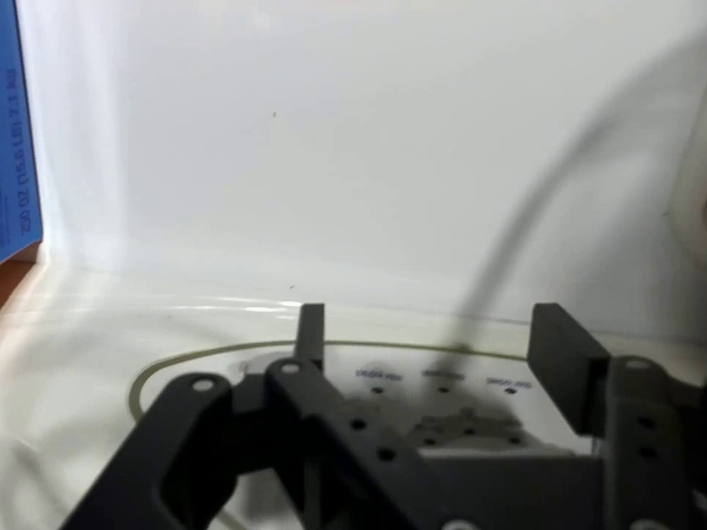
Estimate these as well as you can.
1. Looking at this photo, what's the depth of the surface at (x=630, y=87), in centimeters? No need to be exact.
28
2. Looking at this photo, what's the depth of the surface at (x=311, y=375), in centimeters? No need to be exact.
12
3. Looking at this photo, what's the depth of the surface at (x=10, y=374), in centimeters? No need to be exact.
26
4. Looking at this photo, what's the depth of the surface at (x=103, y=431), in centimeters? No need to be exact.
25
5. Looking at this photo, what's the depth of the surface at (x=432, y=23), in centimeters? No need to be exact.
27
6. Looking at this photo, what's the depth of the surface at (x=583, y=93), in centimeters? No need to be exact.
28
